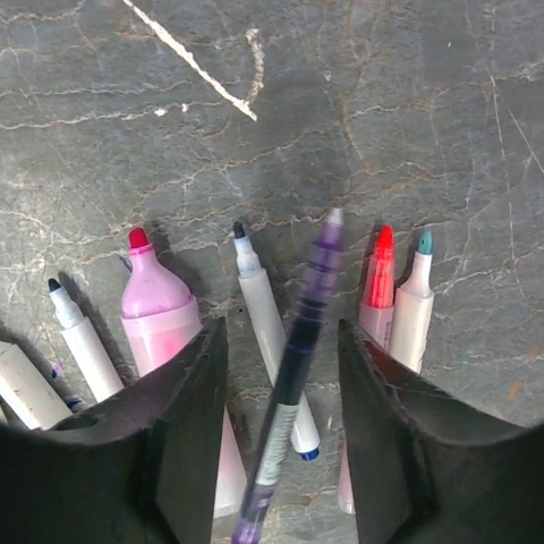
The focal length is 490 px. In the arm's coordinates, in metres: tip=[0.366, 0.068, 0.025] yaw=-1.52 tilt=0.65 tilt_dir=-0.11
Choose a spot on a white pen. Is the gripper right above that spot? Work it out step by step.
White pen: pixel (253, 277)
Where the gripper would land: (280, 317)
Error right in the image ≈ -0.008 m
Error up in the image ≈ 0.014 m
Image right, in the arm's axes = (cos(yaw), sin(yaw)) = (cos(-1.52), sin(-1.52)) = (0.051, -0.999)
Image up, in the arm's axes = (-sin(yaw), cos(yaw)) = (0.999, 0.051)
Move = error right × image right + error up × image up = -0.008 × (0.051, -0.999) + 0.014 × (0.999, 0.051) = (0.014, 0.009) m
Target = tip + move = (0.366, 0.068) + (0.014, 0.009) = (0.380, 0.077) m
Length of the move = √(0.014² + 0.009²) = 0.017 m
Lined up (within 0.02 m)? 0.017 < 0.02, so yes
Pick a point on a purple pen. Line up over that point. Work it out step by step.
Purple pen: pixel (325, 248)
Where the gripper would land: (280, 317)
Error right in the image ≈ 0.015 m
Error up in the image ≈ 0.022 m
Image right, in the arm's axes = (cos(yaw), sin(yaw)) = (cos(-1.52), sin(-1.52)) = (0.051, -0.999)
Image up, in the arm's axes = (-sin(yaw), cos(yaw)) = (0.999, 0.051)
Move = error right × image right + error up × image up = 0.015 × (0.051, -0.999) + 0.022 × (0.999, 0.051) = (0.023, -0.014) m
Target = tip + move = (0.366, 0.068) + (0.023, -0.014) = (0.389, 0.054) m
Length of the move = √(0.023² + (-0.014)²) = 0.027 m
Lined up before the move (within 0.02 m)? 0.027 ≥ 0.02, so no
